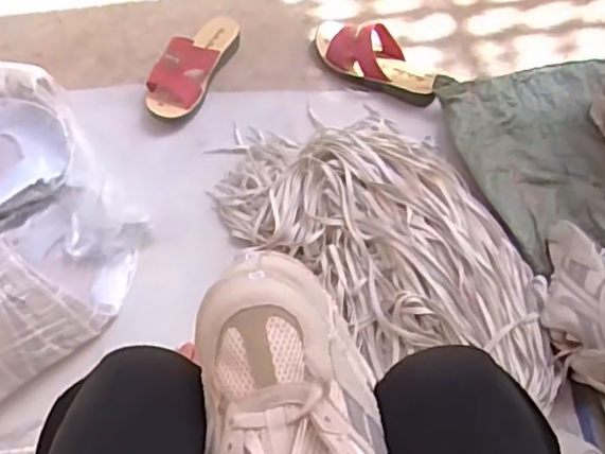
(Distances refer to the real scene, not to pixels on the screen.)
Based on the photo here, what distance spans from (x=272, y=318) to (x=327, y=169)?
528 millimetres

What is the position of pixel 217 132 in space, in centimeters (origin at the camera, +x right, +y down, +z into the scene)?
(-13.6, -15.2, 103.9)

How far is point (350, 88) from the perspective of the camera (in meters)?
1.103

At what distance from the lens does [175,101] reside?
40.52 inches

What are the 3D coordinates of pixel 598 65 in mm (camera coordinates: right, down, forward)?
(510, -279, 1119)

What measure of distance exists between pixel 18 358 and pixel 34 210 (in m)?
0.185

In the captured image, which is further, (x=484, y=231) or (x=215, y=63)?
(x=215, y=63)

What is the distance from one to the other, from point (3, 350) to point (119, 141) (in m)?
0.396

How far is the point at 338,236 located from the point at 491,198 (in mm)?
245

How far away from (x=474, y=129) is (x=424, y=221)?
0.777 feet

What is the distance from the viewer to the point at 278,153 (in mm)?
1002

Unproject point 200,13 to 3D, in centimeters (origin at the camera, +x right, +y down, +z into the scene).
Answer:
(-18.3, -38.4, 116.8)

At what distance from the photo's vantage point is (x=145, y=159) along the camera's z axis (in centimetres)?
101.9

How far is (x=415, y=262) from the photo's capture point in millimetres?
824

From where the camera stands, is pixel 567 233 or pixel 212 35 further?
pixel 212 35

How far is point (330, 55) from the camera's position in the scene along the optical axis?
3.616ft

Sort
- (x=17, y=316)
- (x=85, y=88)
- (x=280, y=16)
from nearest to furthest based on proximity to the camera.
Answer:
(x=17, y=316)
(x=85, y=88)
(x=280, y=16)

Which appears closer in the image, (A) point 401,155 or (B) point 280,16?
(A) point 401,155

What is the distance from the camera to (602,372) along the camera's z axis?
0.812 meters

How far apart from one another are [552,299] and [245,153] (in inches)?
19.44

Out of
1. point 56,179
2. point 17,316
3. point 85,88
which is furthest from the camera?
point 85,88

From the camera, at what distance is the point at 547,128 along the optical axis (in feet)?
3.493

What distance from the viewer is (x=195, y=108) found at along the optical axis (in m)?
1.042
